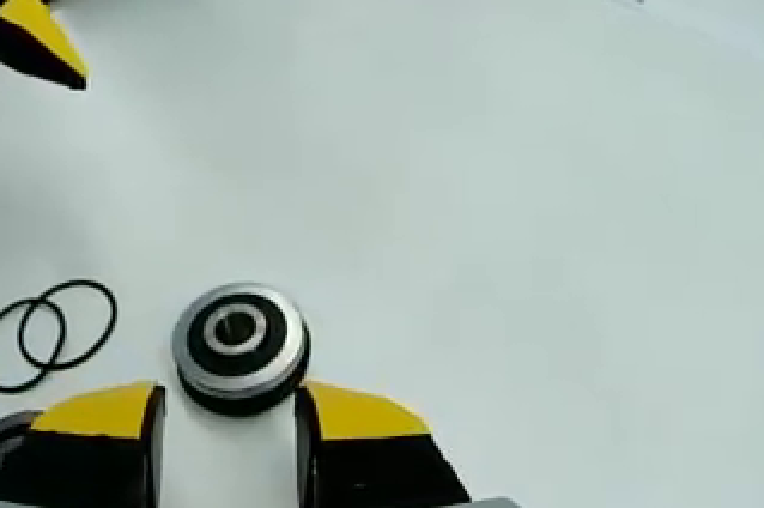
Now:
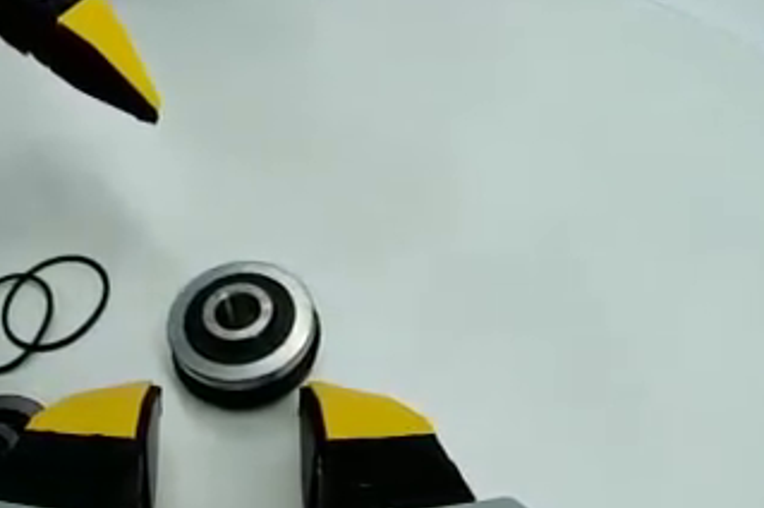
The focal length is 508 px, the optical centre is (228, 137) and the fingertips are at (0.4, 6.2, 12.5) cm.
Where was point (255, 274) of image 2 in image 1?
[250, 294]
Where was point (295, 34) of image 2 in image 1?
[281, 56]
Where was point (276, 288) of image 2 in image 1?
[269, 306]
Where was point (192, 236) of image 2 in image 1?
[191, 257]
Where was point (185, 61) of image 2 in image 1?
[175, 84]
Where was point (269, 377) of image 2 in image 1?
[265, 386]
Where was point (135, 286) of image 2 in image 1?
[141, 307]
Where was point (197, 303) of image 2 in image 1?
[199, 321]
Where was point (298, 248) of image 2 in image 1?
[286, 264]
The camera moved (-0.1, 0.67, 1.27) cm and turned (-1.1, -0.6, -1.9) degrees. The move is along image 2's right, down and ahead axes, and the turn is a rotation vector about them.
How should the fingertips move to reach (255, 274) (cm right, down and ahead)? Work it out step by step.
Match in image 1: (250, 294)
Lens distortion: small
Corrected for the turn = (250, 294) rotated by (1.1, 0.6, 1.9) degrees = (250, 284)
Disparity in y = 284 − 274 = 10 px
Pixels from centre = 284 − 137 = 147 px
Depth = (focal length × move down − pixels from centre × move ahead) ÷ disparity = (508 × 0.67 − 147 × 1.27) ÷ 10 = (340.36 − 186.69) ÷ 10 = 153.67 ÷ 10 = 15.4 cm
Right of the camera = (x − centre x) × depth ÷ focal length = (255 − 228) × 15.4 ÷ 508 = 0.8 cm
Down from the camera = (y − centre y) × depth ÷ focal length = (274 − 137) × 15.4 ÷ 508 = 4.2 cm
From the fingertips = (right, down, depth) − fingertips = (0.8, 4.2, 15.4) − (0.4, 6.2, 12.5) = (0.4, -2.0, 2.9) cm
If I closed now, would that point be between the fingertips? no
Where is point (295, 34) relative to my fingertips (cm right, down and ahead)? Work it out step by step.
Match in image 1: (281, 56)
Lens distortion: small
Corrected for the turn = (281, 56) rotated by (1.1, 0.6, 1.9) degrees = (289, 48)
Disparity in y = 48 − 34 = 14 px
Pixels from centre = 48 − 137 = -89 px
Depth = (focal length × move down − pixels from centre × move ahead) ÷ disparity = (508 × 0.67 − (-89) × 1.27) ÷ 14 = (340.36 − (-113.03)) ÷ 14 = 453.39 ÷ 14 = 32.4 cm
Right of the camera ≈ 4.4 cm
Down from the camera ≈ -6.7 cm
From the fingertips = (right, down, depth) − fingertips = (4.4, -6.7, 32.4) − (0.4, 6.2, 12.5) = (4.0, -12.9, 19.9) cm
If I closed now, would that point be between the fingertips? no
